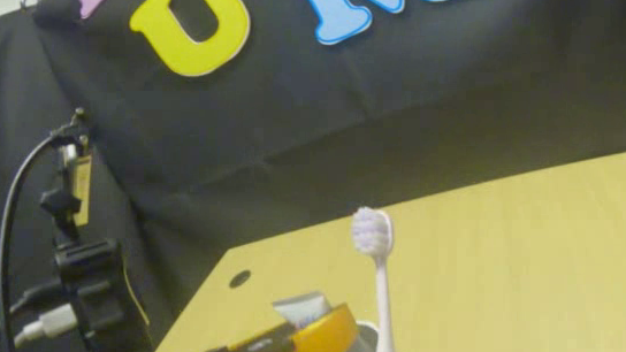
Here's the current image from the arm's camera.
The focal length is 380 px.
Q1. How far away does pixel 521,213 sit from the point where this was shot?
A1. 0.479 meters

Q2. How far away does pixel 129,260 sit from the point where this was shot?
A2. 0.952 meters

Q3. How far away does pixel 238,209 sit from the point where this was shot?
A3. 0.931 meters

